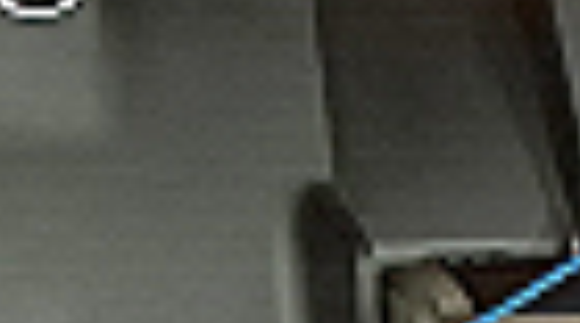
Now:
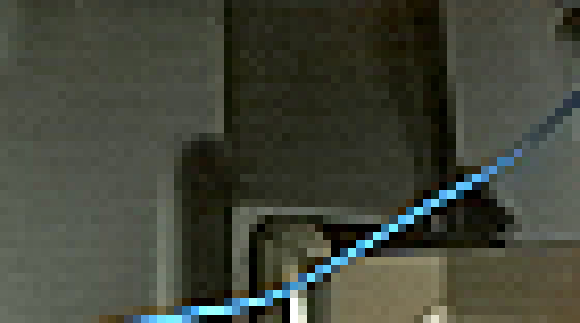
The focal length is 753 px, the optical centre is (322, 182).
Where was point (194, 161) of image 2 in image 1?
[307, 211]
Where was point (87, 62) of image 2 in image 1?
[187, 120]
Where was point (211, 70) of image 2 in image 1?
[314, 110]
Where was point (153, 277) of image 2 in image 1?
out of view
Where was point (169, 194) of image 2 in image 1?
[286, 249]
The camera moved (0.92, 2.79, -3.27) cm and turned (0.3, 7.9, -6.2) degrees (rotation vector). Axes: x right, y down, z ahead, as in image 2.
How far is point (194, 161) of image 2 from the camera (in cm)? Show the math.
Same point in image 1: (307, 211)
Lens distortion: small
With the camera's turn undone = (307, 211) rotated by (-0.3, -7.9, 6.2) degrees = (199, 208)
Parallax in y = 208 − 161 = 47 px
Pixels from centre = 208 − 182 = 26 px
Depth = (focal length × move down − pixels from centre × move ahead) ÷ parallax = (753 × 2.79 − 26 × (-3.27)) ÷ 47 = (2100.87 − (-85.02)) ÷ 47 = 2185.89 ÷ 47 = 46.5 cm
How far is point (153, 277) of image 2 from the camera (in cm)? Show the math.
Same point in image 1: out of view, so can't triangulate
Estimated depth ≈ 44.0 cm
